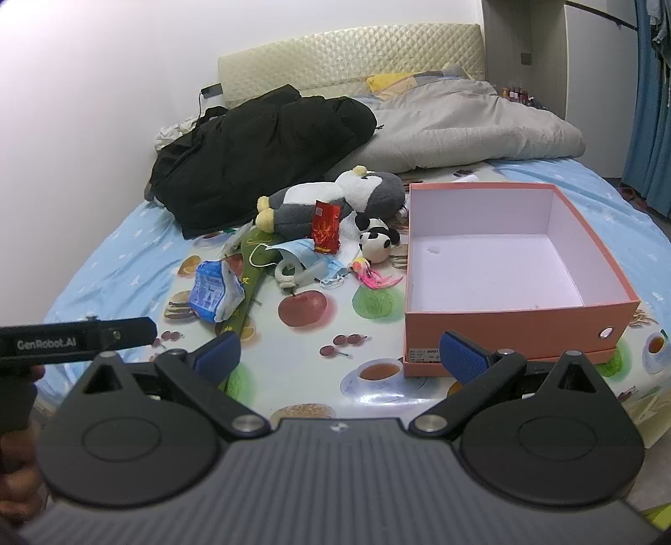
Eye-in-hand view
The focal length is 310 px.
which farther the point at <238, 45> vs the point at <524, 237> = point at <238, 45>
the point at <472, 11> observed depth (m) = 1.47
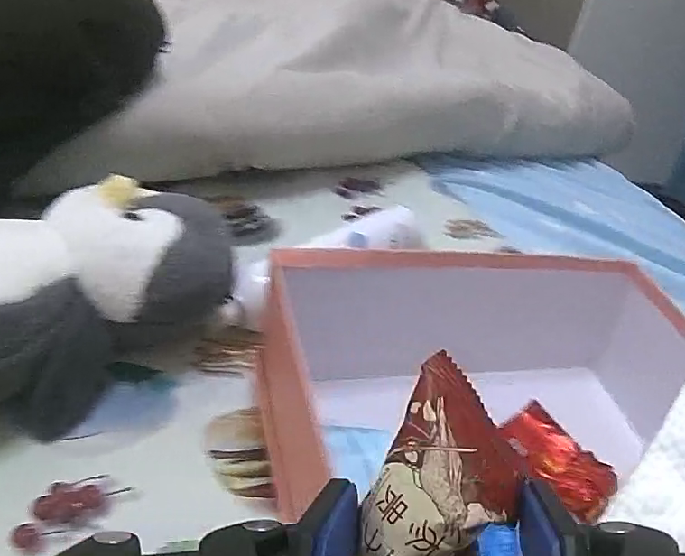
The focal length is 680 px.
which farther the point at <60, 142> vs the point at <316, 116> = point at <316, 116>
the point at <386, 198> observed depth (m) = 0.80
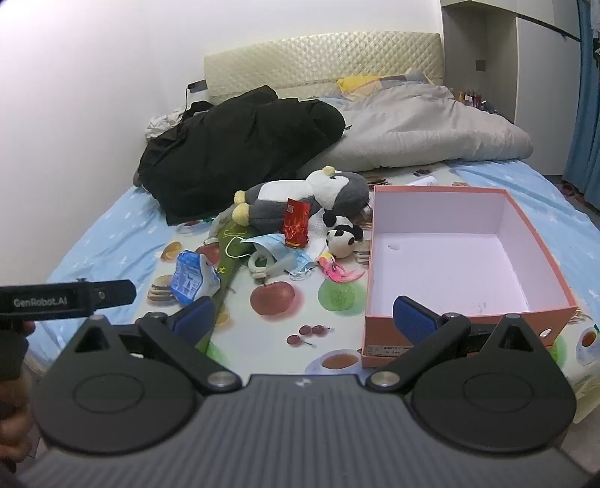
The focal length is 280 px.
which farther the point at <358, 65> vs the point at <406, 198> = point at <358, 65>
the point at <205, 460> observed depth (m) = 0.03
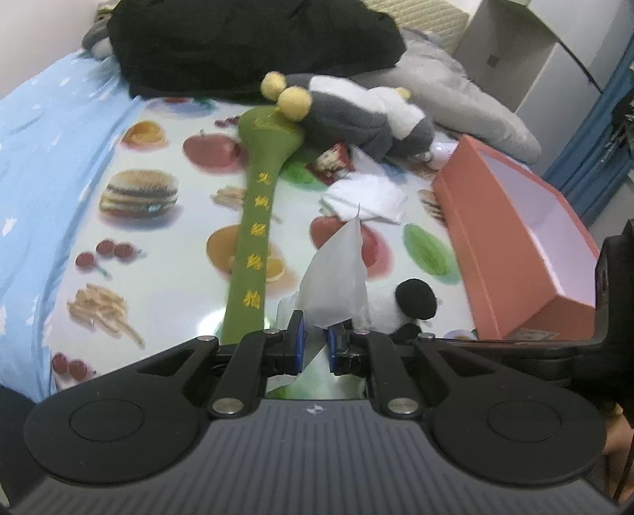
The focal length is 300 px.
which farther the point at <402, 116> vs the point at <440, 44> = point at <440, 44>
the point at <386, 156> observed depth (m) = 0.53
